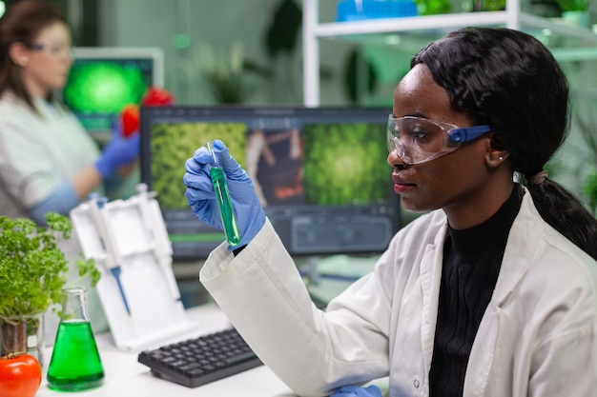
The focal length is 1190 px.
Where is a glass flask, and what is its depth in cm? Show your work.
Location: (74, 347)
Edges: (74, 287), (74, 390)
Apparent span = 390 - 287 = 103 px
Physical span ≈ 17.0 cm
Depth = focal length * physical span / apparent span = 1190 * 17.0 / 103 = 196.4 cm
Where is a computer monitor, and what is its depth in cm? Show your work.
Location: (284, 172)
Edges: (141, 153), (397, 195)
Apparent span = sqrt((397 - 141)^2 + (195 - 153)^2) = 259 px
Physical span ≈ 55.2 cm
Depth = focal length * physical span / apparent span = 1190 * 55.2 / 259 = 253.6 cm
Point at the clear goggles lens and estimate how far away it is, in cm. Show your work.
Location: (426, 138)
Edges: (387, 139), (490, 129)
Apparent span = sqrt((490 - 387)^2 + (139 - 129)^2) = 103 px
Physical span ≈ 15.8 cm
Depth = focal length * physical span / apparent span = 1190 * 15.8 / 103 = 182.5 cm
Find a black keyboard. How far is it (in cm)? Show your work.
Location: (201, 358)
Edges: (139, 362), (253, 352)
Apparent span = sqrt((253 - 139)^2 + (362 - 352)^2) = 114 px
Physical span ≈ 19.4 cm
Depth = focal length * physical span / apparent span = 1190 * 19.4 / 114 = 202.5 cm
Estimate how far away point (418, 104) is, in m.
1.819
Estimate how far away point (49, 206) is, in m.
3.012
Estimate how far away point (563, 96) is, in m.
1.833
